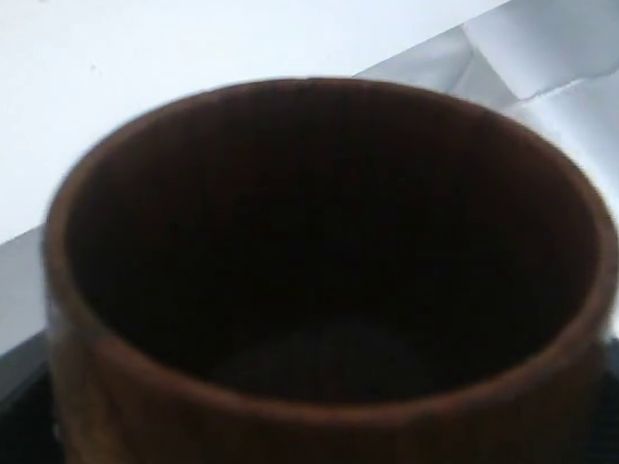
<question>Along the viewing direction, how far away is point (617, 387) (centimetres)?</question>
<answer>Approx. 7.6 cm.</answer>
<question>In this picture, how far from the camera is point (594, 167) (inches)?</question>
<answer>Approx. 25.6 in.</answer>
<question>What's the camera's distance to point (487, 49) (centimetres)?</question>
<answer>Approx. 65.6 cm.</answer>
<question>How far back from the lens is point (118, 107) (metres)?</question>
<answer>Approx. 0.331 m.</answer>
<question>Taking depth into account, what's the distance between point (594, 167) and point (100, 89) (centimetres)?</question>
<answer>Approx. 56.1 cm.</answer>
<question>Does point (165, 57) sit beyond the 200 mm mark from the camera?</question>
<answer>Yes.</answer>
